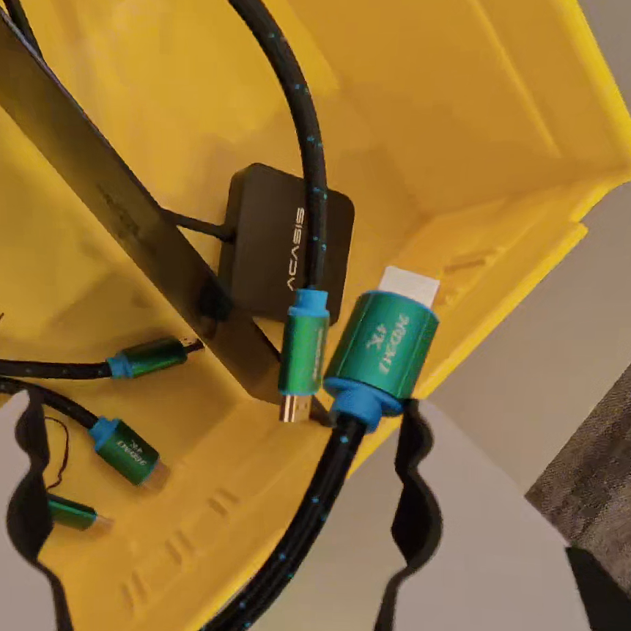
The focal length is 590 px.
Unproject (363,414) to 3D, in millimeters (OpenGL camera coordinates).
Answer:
(10, -24, -136)

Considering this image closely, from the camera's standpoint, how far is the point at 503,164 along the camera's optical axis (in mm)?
282

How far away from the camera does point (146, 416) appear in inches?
10.16

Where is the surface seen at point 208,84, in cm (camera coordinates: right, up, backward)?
(-5.1, 9.6, -28.5)

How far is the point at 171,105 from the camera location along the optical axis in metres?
0.277

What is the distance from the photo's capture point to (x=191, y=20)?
283mm

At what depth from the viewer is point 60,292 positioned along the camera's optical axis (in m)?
0.247

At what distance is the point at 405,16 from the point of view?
0.887 ft

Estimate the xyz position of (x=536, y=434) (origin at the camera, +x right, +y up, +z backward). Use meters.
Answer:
(0.124, -0.073, -0.357)

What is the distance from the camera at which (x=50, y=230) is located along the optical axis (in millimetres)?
248

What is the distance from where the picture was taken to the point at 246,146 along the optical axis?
0.957 ft

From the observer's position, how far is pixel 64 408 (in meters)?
0.234
